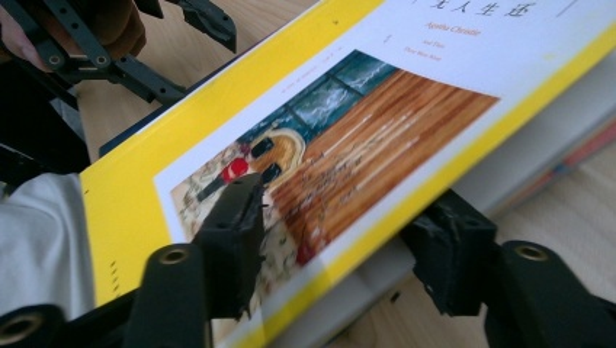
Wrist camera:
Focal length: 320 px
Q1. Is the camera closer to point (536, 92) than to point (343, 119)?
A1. yes

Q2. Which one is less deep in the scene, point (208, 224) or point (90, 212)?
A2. point (208, 224)

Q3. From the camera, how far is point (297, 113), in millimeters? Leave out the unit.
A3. 144

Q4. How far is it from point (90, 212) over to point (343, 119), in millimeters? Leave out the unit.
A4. 127

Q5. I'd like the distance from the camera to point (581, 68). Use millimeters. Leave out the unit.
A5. 105

